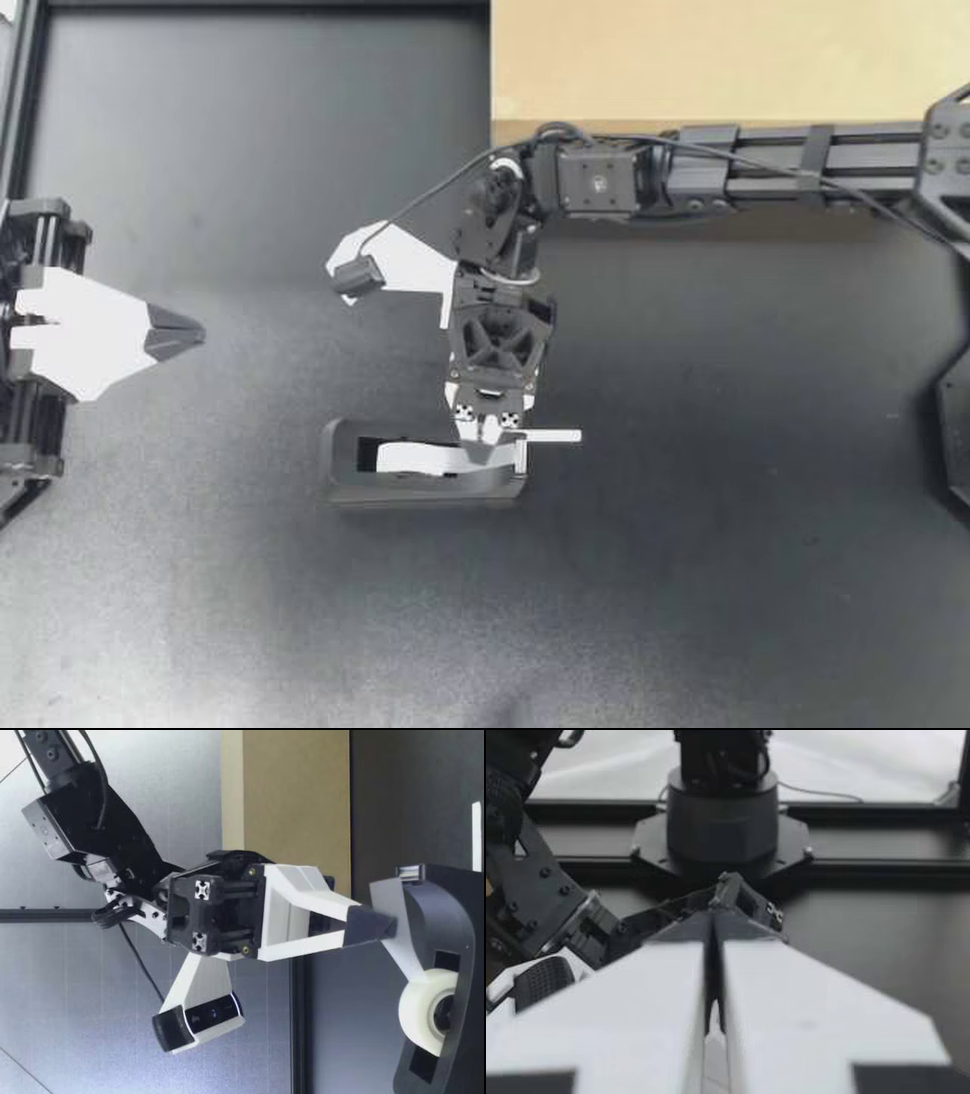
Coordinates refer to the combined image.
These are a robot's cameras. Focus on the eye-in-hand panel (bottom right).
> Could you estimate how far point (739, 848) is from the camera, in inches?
Estimated at 29.2in.
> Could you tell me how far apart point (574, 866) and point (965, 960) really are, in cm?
Just about 40.8cm.
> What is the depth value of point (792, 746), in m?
Roughly 1.017m.
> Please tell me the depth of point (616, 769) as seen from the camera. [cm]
Roughly 101.9cm from the viewpoint.
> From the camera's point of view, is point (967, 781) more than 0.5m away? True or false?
True
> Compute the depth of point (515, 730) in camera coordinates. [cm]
Roughly 36.4cm.
